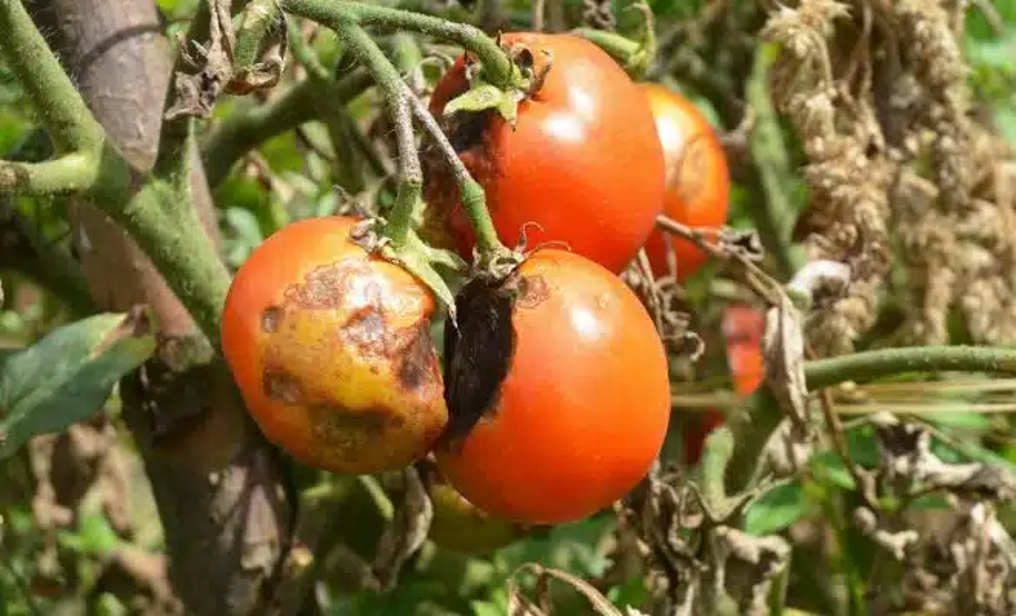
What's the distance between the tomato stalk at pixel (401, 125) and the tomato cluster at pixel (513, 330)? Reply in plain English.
Best guess: 5.3 cm.

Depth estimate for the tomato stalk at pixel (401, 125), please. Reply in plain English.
48.6 cm.

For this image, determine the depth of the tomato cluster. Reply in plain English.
Depth: 49.4 cm.

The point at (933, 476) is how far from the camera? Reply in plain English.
Maybe 61.0 cm.

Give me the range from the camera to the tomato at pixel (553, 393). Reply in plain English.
It's 48.9 cm away.

